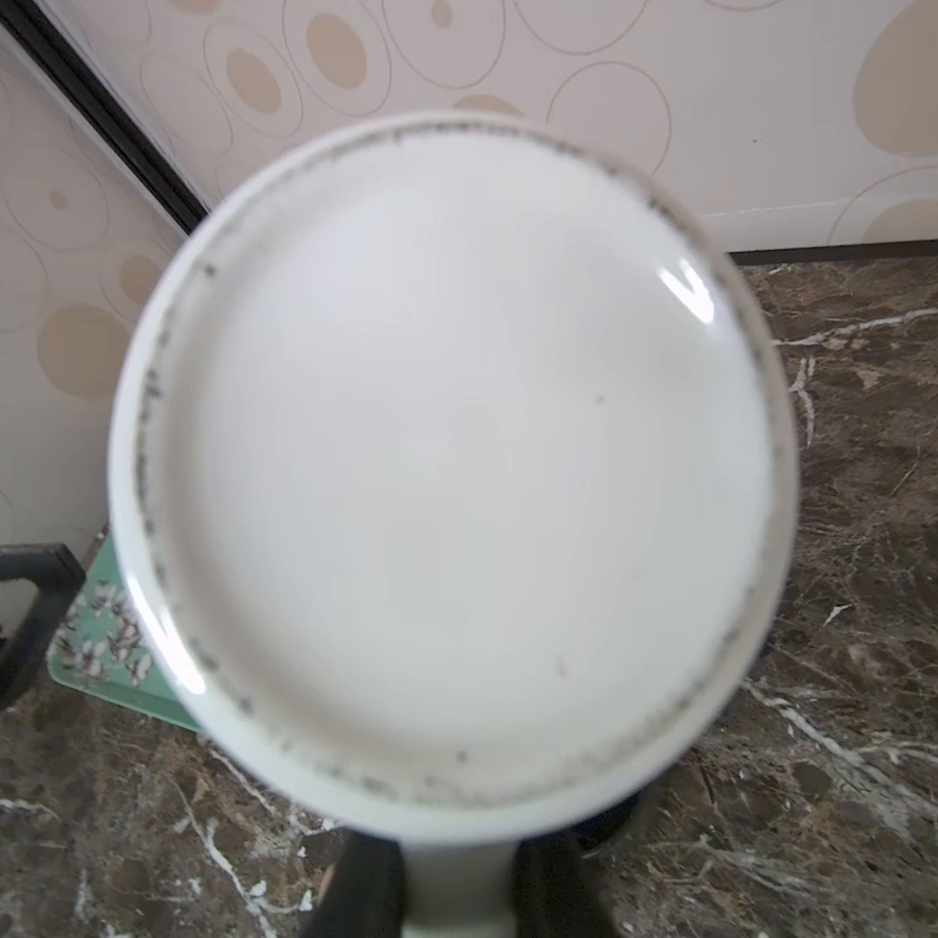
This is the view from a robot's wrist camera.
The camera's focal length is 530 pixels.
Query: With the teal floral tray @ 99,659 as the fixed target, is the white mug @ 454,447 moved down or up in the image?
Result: down
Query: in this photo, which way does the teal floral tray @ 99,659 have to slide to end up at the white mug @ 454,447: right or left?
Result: right
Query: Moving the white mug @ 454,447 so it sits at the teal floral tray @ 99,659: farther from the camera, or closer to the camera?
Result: farther
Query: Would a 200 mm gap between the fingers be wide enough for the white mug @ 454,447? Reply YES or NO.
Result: YES
